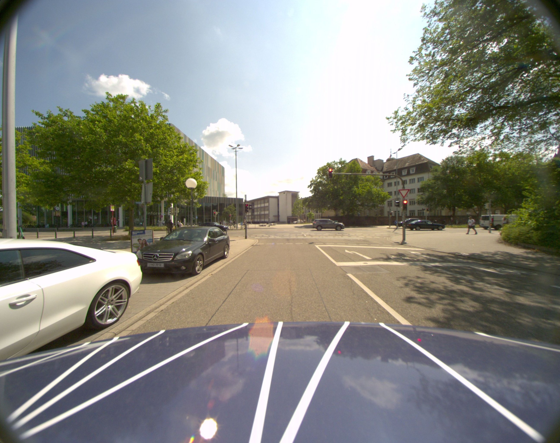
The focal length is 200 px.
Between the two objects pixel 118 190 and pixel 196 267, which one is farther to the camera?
pixel 118 190

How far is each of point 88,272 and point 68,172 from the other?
15502mm

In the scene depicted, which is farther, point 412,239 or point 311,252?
point 412,239

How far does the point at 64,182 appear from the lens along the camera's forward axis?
517 inches

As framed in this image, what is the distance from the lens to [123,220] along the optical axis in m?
54.7

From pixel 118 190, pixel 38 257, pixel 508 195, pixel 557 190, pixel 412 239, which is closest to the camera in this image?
pixel 38 257

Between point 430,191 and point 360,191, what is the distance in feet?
67.9

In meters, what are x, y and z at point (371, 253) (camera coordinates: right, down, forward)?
(4.45, 1.45, 9.74)

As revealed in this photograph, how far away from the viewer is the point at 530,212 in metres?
9.96

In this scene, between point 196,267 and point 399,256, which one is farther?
point 399,256

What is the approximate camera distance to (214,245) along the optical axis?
6.85 meters

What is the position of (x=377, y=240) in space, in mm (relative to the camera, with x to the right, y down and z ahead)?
(7721, 1349, 15735)

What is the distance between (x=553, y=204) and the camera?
989cm

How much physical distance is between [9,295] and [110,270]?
1101mm

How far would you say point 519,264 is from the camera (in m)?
7.04

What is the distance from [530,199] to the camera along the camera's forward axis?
36.2 ft

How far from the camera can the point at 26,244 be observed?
578 inches

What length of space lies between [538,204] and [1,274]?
1633 cm

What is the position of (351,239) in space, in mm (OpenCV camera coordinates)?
(5826, 1331, 16245)

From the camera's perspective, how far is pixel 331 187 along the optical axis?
51862 mm

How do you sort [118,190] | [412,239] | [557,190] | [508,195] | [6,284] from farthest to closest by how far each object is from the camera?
[508,195], [412,239], [118,190], [557,190], [6,284]

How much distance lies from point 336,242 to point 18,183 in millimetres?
30027

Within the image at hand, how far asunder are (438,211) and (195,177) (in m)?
69.5
